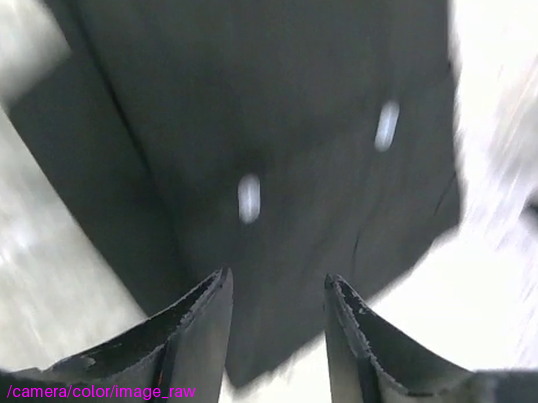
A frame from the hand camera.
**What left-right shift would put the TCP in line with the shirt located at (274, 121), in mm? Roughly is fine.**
6 to the left

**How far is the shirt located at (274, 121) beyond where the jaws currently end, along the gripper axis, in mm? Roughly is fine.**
107

